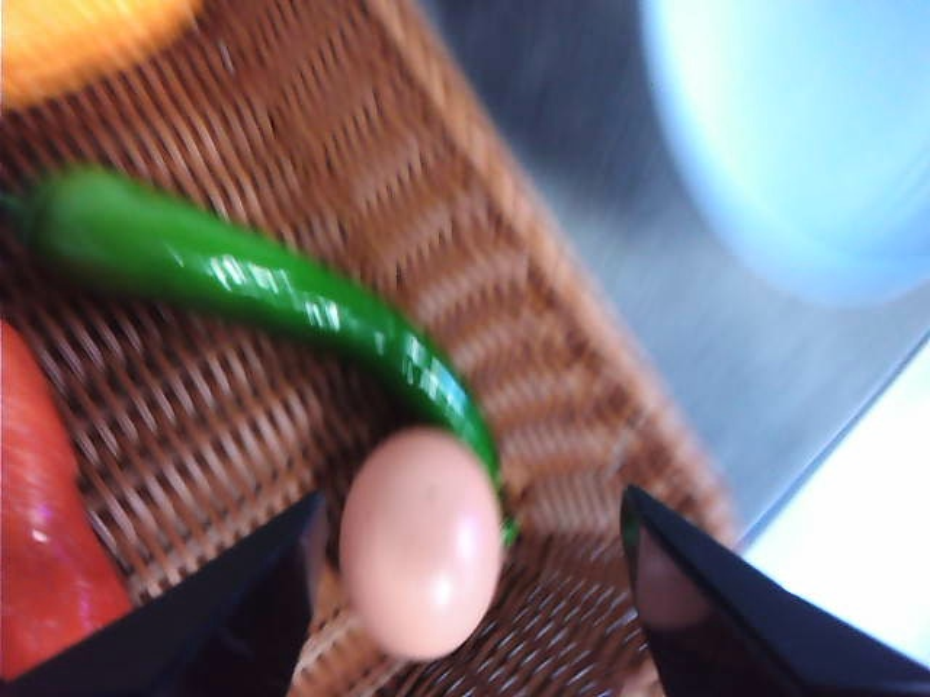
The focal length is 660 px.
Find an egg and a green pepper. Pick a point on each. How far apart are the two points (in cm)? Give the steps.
Egg: pixel (423, 542), depth ≈ 16.6 cm
Green pepper: pixel (278, 291), depth ≈ 17.4 cm
Gap across the image ≈ 7.5 cm
Depth gap = 17.4 - 16.6 = 0.8 cm
Distance = sqrt(gap across the image^2 + depth gap^2) = sqrt(7.5^2 + 0.8^2) = 7.5 cm
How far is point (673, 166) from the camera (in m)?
0.299
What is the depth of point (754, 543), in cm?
29.1
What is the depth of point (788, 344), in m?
0.307
